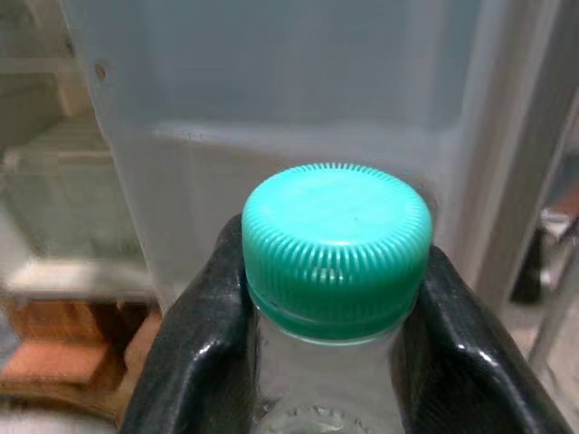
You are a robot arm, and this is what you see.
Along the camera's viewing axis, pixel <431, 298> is 62 millimeters out.
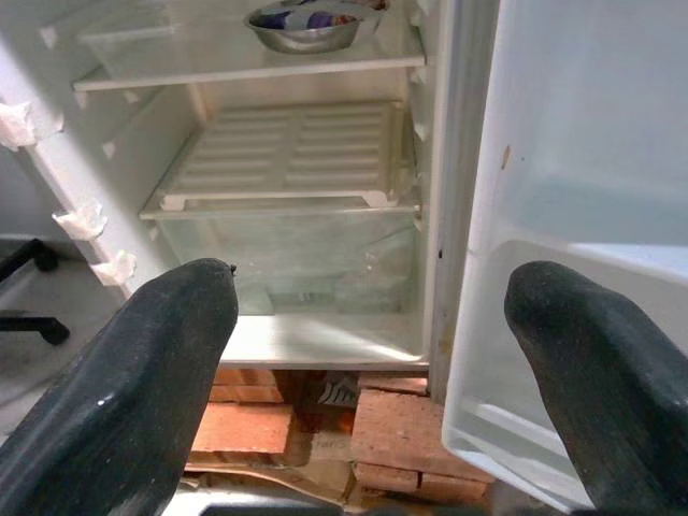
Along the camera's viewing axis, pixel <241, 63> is 476 millimeters out.
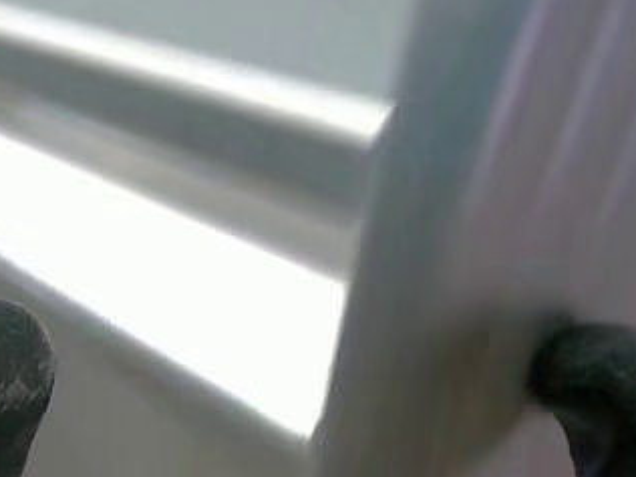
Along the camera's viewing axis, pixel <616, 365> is 91 millimeters out.
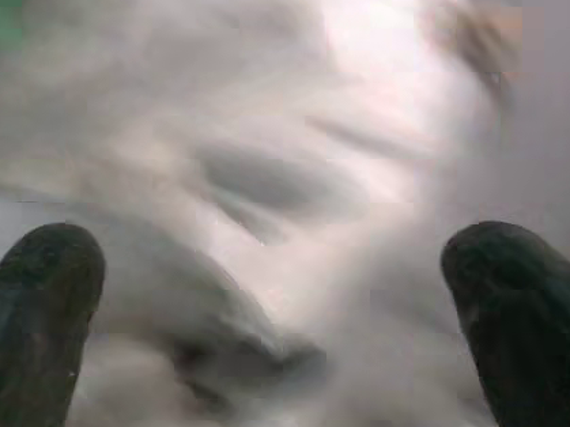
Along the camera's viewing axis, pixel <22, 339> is 65 millimeters out.
